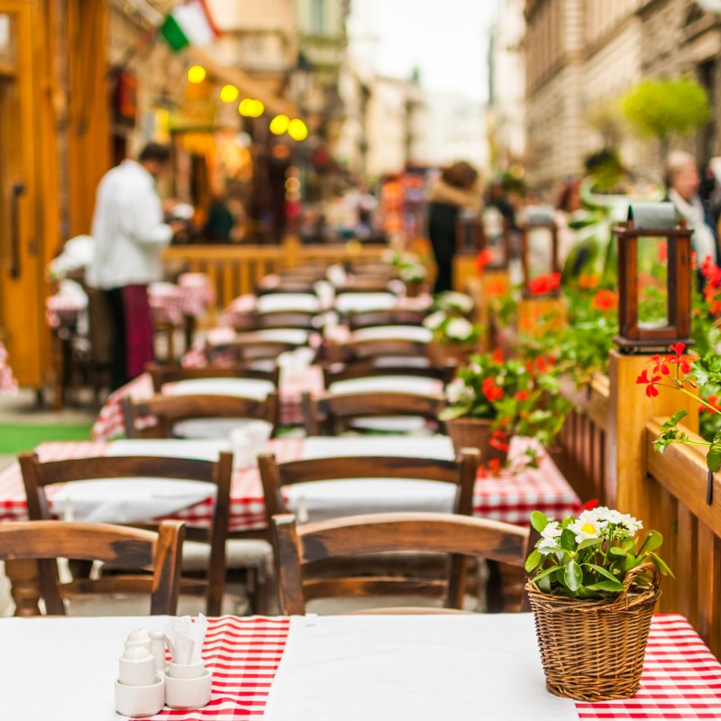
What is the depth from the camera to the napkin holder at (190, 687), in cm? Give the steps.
Edge pixels: (200, 659), (200, 708)
Physical span across the line of sight ≈ 7.9 cm
Apparent span = 708 − 659 = 49 px
Focal length ≈ 1320 px
Depth = focal length × physical span / apparent span = 1320 × 7.9 / 49 = 212.8 cm
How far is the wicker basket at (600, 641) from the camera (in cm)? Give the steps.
Edge pixels: (631, 570), (631, 697)
Physical span across the line of sight ≈ 20.6 cm
Apparent span = 697 − 570 = 127 px
Depth = focal length × physical span / apparent span = 1320 × 20.6 / 127 = 214.1 cm
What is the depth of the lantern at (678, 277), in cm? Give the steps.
Edge pixels: (651, 202), (654, 352)
Physical span across the line of sight ≈ 37.6 cm
Apparent span = √((654 − 651)² + (352 − 202)²) = 150 px
Depth = focal length × physical span / apparent span = 1320 × 37.6 / 150 = 330.9 cm
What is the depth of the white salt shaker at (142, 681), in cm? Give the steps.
Edge pixels: (139, 644), (139, 717)
Physical span across the line of sight ≈ 11.6 cm
Apparent span = 717 − 644 = 73 px
Depth = focal length × physical span / apparent span = 1320 × 11.6 / 73 = 209.8 cm
